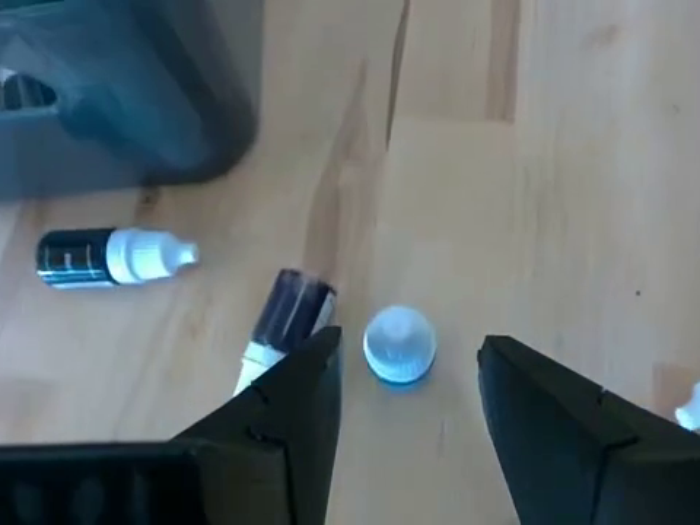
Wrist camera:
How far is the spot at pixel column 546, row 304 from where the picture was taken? 5.1 inches
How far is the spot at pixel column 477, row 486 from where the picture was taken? 4.5 inches
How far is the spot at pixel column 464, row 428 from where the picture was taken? 4.7 inches
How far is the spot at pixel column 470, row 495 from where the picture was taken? 4.5 inches
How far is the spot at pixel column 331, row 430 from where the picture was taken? 3.5 inches
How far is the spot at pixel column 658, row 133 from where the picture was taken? 5.9 inches
